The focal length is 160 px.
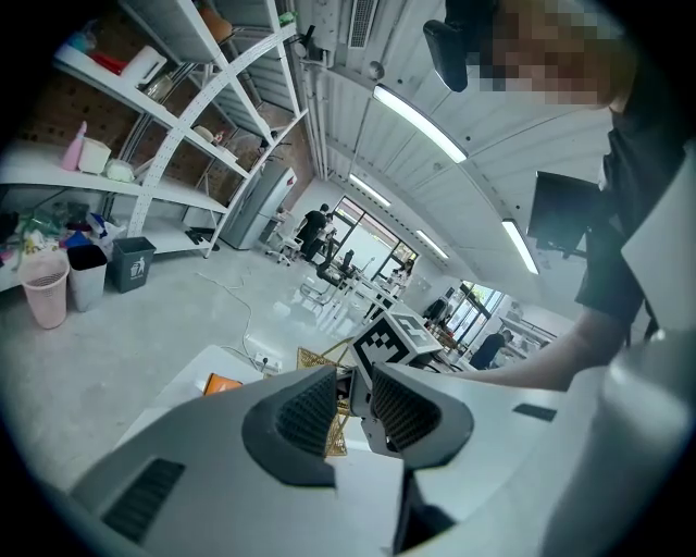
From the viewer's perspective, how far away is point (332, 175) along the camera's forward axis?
4506 millimetres

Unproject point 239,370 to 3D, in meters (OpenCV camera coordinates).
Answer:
(-0.348, 0.278, 0.422)

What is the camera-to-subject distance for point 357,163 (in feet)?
10.327

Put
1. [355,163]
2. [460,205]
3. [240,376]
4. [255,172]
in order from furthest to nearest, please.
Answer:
1. [355,163]
2. [460,205]
3. [255,172]
4. [240,376]

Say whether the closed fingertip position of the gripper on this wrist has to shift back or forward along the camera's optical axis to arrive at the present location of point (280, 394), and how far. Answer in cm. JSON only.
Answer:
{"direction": "back", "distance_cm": 4.4}

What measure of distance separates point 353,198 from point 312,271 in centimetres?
249.2

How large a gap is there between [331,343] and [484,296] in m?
4.596

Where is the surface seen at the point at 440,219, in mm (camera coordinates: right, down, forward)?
(2074, -1444, 3369)

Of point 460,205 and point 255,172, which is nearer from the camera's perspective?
point 255,172

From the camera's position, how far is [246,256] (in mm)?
2335

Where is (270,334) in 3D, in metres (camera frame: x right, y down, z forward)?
(-0.676, 0.443, 1.268)

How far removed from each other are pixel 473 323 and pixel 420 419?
211.78 inches

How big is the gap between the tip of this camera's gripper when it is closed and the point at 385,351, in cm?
6.7

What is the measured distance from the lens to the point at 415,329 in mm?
186

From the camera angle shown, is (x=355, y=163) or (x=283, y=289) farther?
(x=355, y=163)

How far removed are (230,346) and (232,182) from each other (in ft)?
7.630

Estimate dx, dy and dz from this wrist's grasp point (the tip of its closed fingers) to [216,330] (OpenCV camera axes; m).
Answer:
(-0.923, 0.278, 0.809)

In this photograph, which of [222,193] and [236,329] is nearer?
[236,329]

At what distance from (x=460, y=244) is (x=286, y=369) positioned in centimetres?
444.0

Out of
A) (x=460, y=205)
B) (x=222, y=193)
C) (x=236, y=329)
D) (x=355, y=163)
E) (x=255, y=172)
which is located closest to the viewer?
(x=236, y=329)

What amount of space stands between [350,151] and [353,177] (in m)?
0.594

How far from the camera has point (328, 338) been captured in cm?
184.2

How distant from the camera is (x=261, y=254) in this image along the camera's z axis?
9.484 feet

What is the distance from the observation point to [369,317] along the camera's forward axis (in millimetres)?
3076

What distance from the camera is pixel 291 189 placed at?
3.908 metres

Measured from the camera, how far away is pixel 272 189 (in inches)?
82.93

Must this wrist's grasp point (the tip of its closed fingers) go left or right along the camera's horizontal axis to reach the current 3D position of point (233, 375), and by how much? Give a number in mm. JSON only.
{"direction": "left", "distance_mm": 359}
